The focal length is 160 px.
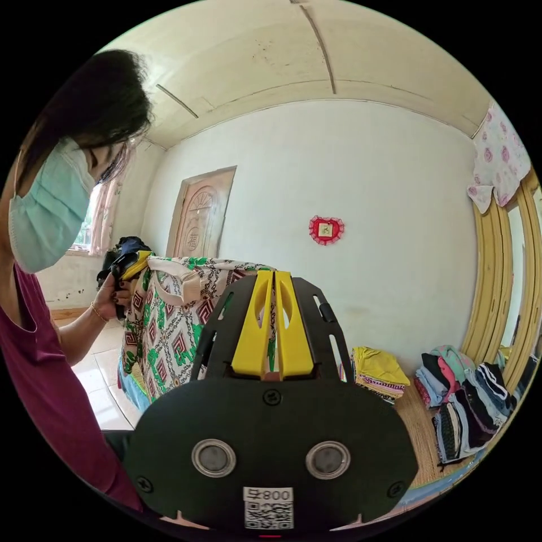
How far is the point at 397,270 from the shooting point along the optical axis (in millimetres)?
977

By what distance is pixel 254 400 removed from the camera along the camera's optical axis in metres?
0.044

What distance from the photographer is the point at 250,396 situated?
4.5 centimetres

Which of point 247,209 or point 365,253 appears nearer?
point 365,253

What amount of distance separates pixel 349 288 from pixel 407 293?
483 millimetres

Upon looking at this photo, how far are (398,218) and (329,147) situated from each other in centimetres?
89.8

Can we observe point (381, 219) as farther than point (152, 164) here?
No

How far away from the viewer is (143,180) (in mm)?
2132

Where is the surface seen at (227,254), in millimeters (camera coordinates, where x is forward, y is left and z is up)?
(1606, 465, 209)

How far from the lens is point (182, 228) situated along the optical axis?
6.609ft

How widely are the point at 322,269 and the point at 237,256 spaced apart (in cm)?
82.2

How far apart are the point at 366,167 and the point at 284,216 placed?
86.9 centimetres

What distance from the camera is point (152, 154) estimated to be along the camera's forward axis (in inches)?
81.81

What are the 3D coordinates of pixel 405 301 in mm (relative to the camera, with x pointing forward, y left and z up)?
(948, -1012, -204)

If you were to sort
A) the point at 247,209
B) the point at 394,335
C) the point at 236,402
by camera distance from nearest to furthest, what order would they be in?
the point at 236,402 < the point at 394,335 < the point at 247,209

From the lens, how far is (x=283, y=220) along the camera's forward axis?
1.353 meters

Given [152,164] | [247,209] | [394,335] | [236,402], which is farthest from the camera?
[152,164]

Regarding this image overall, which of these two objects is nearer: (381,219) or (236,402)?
(236,402)

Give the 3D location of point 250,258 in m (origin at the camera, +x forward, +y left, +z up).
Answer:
(1.496, 0.204, 0.159)

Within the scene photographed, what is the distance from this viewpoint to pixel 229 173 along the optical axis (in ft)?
5.341

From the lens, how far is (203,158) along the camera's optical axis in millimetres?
1805

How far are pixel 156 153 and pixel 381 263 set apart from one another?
4.177 metres

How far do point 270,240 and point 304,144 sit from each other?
1052mm
